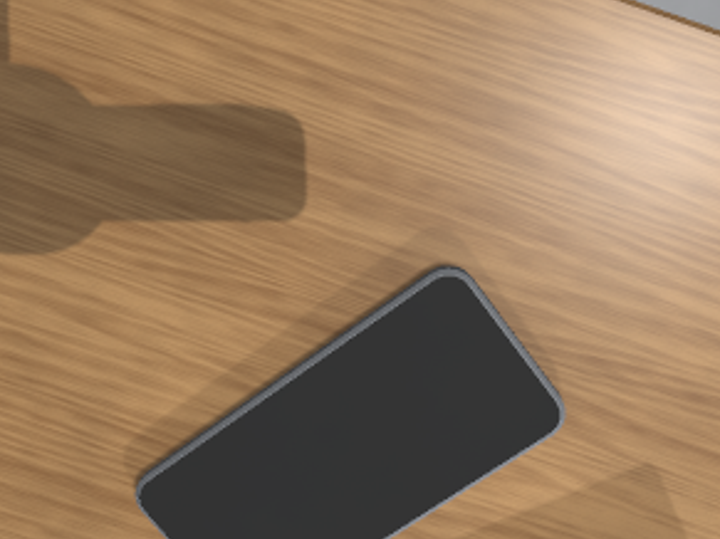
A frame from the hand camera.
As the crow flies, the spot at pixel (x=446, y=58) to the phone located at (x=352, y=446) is 14.4 cm.
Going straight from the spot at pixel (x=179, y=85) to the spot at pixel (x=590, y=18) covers 14.1 cm.
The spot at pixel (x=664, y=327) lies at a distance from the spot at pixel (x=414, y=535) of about 12.4 cm.
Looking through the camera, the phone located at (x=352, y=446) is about 37.1 cm away.
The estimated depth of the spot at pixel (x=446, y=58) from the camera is 34.3 cm.
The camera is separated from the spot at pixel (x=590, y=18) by 33.8 cm.
